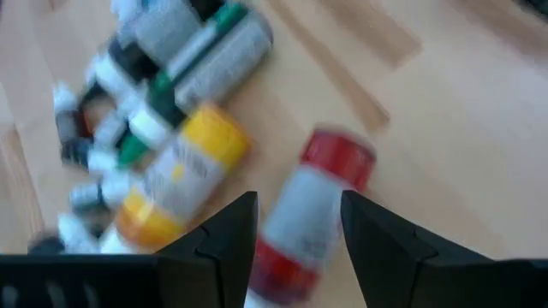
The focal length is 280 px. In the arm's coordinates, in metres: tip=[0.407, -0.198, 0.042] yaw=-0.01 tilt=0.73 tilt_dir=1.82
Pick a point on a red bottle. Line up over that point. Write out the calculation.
Red bottle: at (306, 213)
Spot straight below the gripper: (305, 210)
Offset right in the picture ~ 0.000 m
Offset up in the picture ~ -0.002 m
Picture right, in the arm's axes = (cos(yaw), sin(yaw)) = (cos(-0.01), sin(-0.01)) = (1.000, -0.010)
Picture up, in the arm's axes = (-sin(yaw), cos(yaw)) = (0.010, 1.000)
Move = offset right * picture right + offset up * picture up = 0.000 * (1.000, -0.010) + (-0.002) * (0.010, 1.000) = (0.000, -0.002) m
New position = tip + move = (0.407, -0.198) + (0.000, -0.002) = (0.407, -0.200) m
Length of the move = sqrt(0.000**2 + (-0.002)**2) = 0.002 m
Lined up before the move (within 0.02 m)? 0.002 < 0.02, so yes
